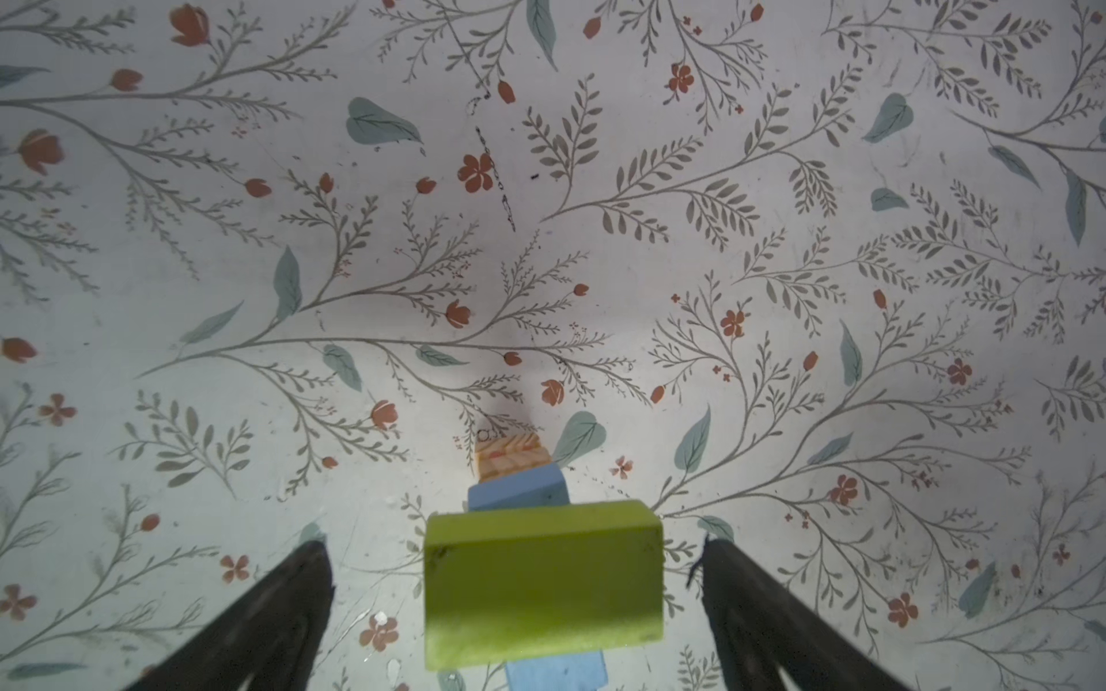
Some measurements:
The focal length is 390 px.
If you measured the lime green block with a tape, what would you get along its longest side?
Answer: roughly 56 millimetres
